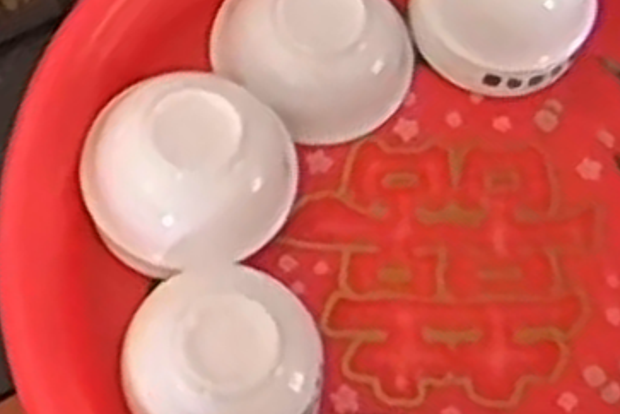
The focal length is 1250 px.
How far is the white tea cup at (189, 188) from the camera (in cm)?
35.7
